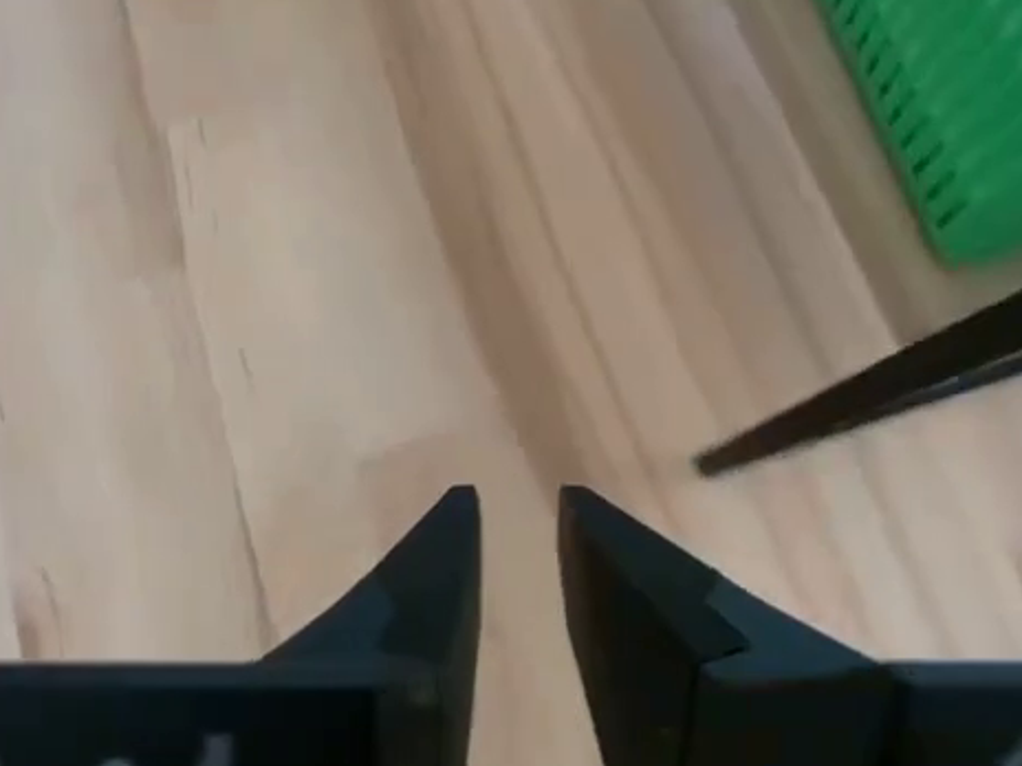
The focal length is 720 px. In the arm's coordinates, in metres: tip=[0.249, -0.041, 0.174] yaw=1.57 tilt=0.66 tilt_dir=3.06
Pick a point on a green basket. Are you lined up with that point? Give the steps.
Green basket: at (1009, 75)
Where the gripper would land if it went straight down: (462, 571)
Offset right in the image: about 0.217 m
Offset up in the image: about 0.192 m
Image right, in the arm's axes = (cos(yaw), sin(yaw)) = (cos(1.57), sin(1.57)) = (0.001, 1.000)
Image up, in the arm's axes = (-sin(yaw), cos(yaw)) = (-1.000, 0.001)
Move = offset right * image right + offset up * image up = 0.217 * (0.001, 1.000) + 0.192 * (-1.000, 0.001) = (-0.192, 0.217) m
Target = tip + move = (0.249, -0.041) + (-0.192, 0.217) = (0.057, 0.176) m
Length of the move = sqrt((-0.192)^2 + 0.217^2) = 0.290 m
Lined up (within 0.02 m)? 0.290 >= 0.02, so no
